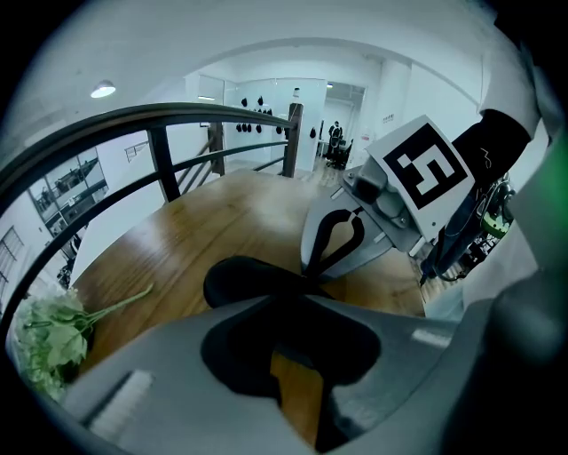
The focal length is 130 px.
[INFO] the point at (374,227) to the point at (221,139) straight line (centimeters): 278.6
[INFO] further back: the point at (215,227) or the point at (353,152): point at (353,152)
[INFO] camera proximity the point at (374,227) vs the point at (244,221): point at (374,227)
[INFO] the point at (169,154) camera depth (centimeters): 35.2
